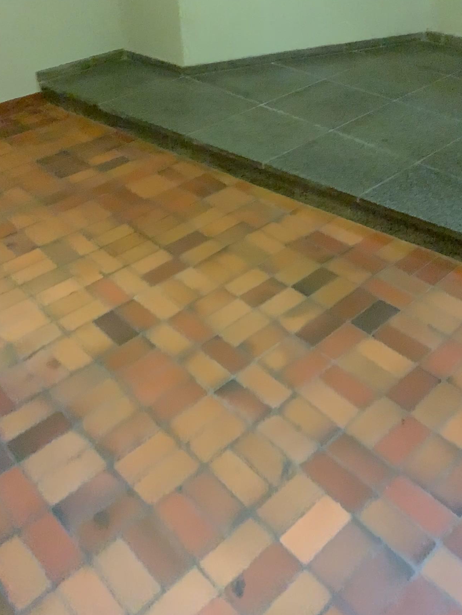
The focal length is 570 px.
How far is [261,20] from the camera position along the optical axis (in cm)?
381

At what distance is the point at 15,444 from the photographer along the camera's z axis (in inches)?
71.2

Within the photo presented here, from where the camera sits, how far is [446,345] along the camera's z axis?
2068mm

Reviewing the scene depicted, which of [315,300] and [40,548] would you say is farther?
[315,300]

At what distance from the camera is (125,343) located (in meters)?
2.15

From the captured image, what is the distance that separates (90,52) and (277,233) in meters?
2.32

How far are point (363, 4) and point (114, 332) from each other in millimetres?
3169

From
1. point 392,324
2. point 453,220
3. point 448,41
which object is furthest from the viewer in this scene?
point 448,41

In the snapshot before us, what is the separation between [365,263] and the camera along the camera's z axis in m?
2.47

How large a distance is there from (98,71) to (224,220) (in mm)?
1962

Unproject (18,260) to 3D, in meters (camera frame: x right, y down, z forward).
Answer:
(-0.97, -0.21, 2.58)

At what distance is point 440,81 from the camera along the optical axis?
3633mm

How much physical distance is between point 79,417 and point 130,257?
2.95ft

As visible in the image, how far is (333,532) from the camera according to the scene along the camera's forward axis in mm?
1563

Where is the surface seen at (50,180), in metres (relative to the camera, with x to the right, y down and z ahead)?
(-1.00, -0.71, 3.14)

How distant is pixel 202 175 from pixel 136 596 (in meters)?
2.21

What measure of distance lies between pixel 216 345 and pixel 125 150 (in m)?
1.75

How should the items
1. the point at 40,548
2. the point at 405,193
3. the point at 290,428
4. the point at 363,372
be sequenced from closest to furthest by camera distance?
the point at 40,548 → the point at 290,428 → the point at 363,372 → the point at 405,193

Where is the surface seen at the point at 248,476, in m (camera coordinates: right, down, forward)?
(0.05, 0.50, 1.70)

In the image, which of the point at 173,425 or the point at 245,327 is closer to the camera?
the point at 173,425

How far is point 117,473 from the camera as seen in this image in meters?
1.72

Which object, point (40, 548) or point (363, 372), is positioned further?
point (363, 372)

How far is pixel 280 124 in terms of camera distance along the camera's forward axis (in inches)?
127
